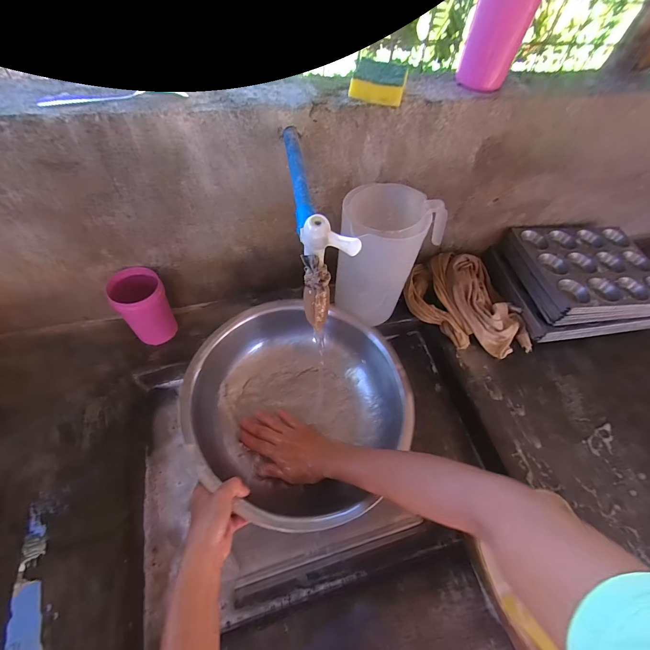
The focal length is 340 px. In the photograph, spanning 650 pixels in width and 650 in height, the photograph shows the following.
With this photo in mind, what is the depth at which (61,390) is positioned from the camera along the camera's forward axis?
614 mm

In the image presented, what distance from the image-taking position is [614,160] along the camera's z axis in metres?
0.700

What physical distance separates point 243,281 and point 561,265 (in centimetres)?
69.6

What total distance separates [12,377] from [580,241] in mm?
1236

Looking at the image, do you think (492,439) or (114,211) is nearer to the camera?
(114,211)

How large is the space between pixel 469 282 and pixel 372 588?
57.6 cm

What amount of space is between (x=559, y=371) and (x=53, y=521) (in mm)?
941

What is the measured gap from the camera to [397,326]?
2.533 feet

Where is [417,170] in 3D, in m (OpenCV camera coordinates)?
(0.167, -0.278, 0.605)

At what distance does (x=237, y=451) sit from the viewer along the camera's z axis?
1.668 feet

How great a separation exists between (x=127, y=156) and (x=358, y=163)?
34.4 centimetres

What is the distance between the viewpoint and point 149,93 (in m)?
0.447

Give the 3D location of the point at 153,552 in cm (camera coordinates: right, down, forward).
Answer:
(-27.6, 36.8, 54.3)

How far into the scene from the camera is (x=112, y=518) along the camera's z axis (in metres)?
0.508

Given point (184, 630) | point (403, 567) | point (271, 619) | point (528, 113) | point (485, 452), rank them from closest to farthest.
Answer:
point (184, 630) → point (271, 619) → point (403, 567) → point (528, 113) → point (485, 452)

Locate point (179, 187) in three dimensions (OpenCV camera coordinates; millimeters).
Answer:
(-224, -212, 517)

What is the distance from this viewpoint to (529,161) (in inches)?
25.80

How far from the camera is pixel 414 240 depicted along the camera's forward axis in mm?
584

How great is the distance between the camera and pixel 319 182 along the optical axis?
57.1 cm

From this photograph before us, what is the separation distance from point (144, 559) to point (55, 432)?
0.257m

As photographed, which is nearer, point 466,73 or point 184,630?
point 184,630

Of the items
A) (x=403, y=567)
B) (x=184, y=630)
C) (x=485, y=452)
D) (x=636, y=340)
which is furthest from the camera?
(x=636, y=340)

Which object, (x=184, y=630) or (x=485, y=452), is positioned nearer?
(x=184, y=630)
